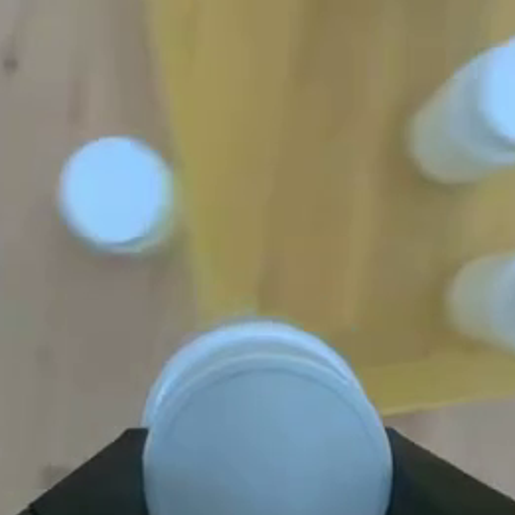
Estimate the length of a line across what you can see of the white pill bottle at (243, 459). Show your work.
Actual size: about 3.5 cm
Opposite edges: (145, 459), (391, 459)
Size in pixels = 391 - 145 = 246 px
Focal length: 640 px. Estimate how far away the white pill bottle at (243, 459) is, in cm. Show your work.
Distance = focal length * actual size / size in pixels = 640 * 3.5 / 246 = 9.1 cm
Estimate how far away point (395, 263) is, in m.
0.281
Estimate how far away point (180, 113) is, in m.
0.279
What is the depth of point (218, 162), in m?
0.280
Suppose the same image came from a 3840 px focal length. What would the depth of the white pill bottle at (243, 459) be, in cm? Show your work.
Distance = focal length * actual size / size in pixels = 3840 * 3.5 / 246 = 54.6 cm
